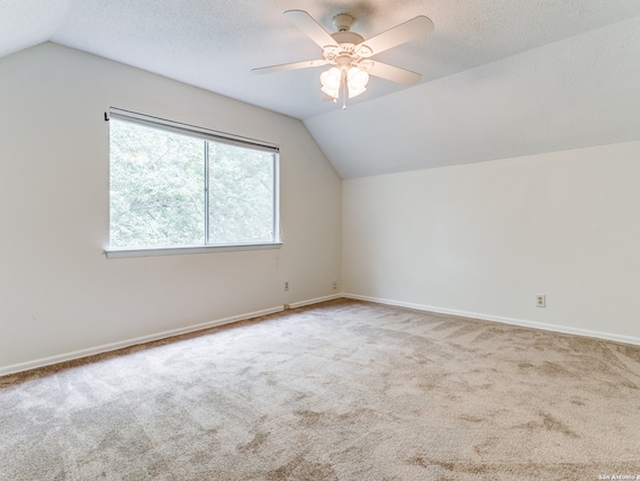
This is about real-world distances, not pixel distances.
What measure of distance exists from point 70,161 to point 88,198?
300 mm

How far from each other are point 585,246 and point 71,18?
14.6 feet

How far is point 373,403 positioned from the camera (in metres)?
1.99

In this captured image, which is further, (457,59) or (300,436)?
(457,59)

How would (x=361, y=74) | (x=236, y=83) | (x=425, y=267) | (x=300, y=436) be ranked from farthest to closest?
(x=425, y=267)
(x=236, y=83)
(x=361, y=74)
(x=300, y=436)

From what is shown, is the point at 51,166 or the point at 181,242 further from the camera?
the point at 181,242

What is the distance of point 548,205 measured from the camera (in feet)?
11.0

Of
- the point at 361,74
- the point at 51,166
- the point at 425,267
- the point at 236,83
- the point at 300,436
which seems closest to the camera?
the point at 300,436

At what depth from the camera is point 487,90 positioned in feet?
10.0

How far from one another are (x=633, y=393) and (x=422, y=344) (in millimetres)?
1393

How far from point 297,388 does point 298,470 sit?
2.50 feet

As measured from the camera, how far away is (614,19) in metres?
2.16

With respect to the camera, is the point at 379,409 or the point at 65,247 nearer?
the point at 379,409

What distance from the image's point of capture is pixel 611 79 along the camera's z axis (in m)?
2.56

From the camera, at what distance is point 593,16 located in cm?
213

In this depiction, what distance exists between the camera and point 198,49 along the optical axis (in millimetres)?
2716

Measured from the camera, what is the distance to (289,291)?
444 cm

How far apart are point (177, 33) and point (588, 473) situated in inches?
133

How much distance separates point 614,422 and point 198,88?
4053 millimetres

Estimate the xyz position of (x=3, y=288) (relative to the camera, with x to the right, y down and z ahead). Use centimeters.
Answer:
(-218, 33, 251)

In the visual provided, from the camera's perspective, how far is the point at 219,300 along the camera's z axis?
374cm

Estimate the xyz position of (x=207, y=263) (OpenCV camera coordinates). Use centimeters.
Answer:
(-114, 23, 362)

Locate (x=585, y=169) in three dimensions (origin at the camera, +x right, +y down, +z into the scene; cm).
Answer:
(248, -66, 315)
